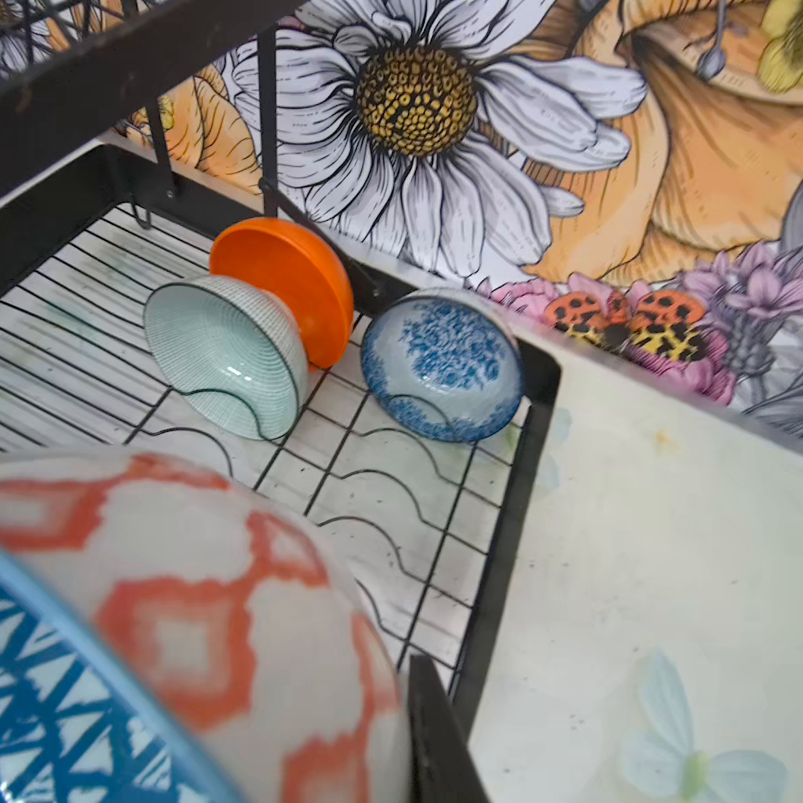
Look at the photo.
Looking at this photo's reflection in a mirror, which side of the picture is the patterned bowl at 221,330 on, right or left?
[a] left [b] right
[b] right
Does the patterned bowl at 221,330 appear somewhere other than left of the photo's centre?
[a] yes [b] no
[b] no
